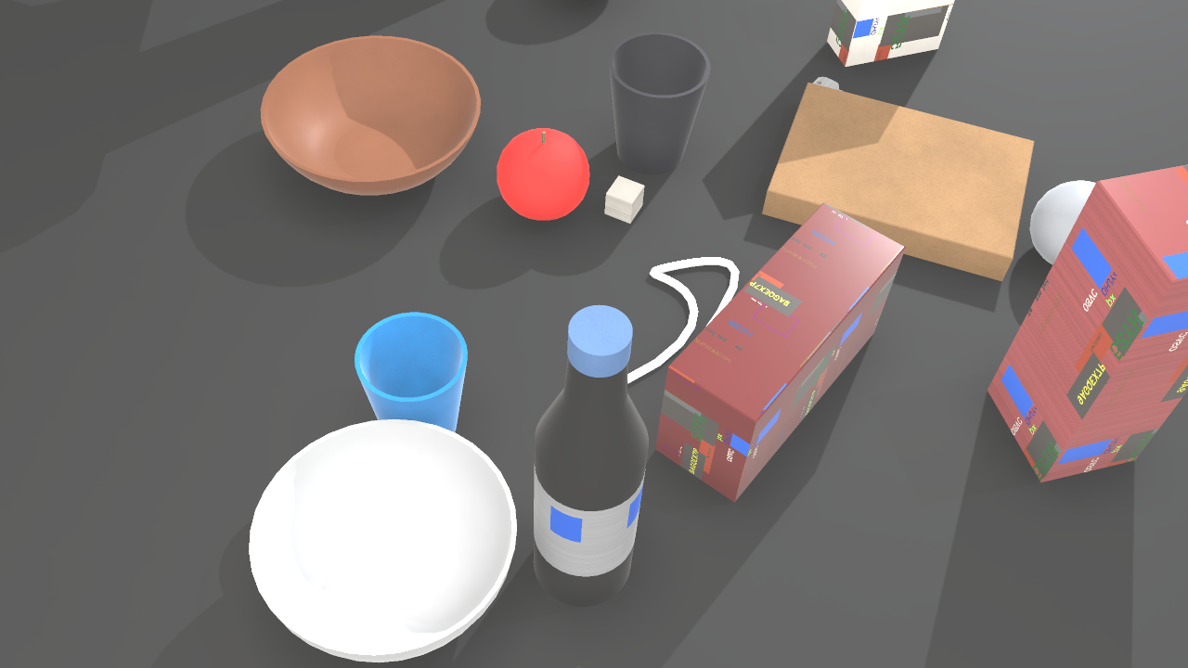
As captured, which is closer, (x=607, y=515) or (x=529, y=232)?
(x=607, y=515)

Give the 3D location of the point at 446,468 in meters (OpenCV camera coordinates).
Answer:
(-0.090, 0.082, 0.735)

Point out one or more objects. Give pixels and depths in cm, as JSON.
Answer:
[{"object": "cup", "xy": [413, 368], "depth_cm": 78.4}]

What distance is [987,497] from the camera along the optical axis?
778mm

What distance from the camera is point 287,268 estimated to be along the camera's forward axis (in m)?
0.87

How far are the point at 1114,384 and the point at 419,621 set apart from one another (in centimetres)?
43.1

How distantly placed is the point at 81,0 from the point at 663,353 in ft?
2.05

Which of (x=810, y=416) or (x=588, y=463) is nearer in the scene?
(x=588, y=463)

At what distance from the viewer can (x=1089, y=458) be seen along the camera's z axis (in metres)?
0.78

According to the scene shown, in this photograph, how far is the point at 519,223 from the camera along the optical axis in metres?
0.91

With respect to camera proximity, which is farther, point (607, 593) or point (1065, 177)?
point (1065, 177)

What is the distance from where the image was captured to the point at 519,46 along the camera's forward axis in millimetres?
1037

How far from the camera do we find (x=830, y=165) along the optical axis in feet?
3.03

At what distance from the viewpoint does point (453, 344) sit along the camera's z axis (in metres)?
0.75

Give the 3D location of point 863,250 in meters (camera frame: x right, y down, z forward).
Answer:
(0.176, -0.055, 0.781)

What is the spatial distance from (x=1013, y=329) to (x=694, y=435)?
27.7 cm

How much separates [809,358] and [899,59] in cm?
43.6

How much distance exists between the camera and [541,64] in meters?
1.02
